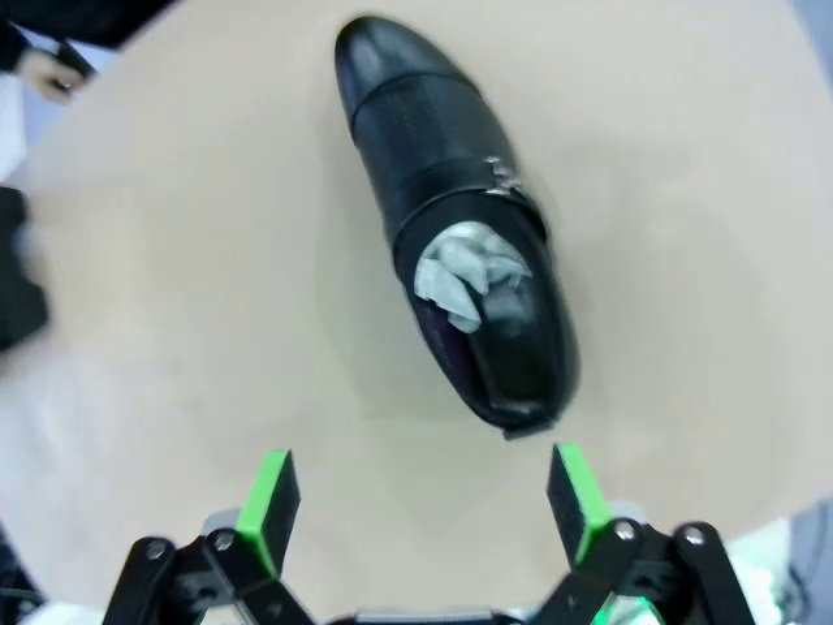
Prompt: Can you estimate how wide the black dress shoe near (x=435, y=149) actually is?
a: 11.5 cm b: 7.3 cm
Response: b

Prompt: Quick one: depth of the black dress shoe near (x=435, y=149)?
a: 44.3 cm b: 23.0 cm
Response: b

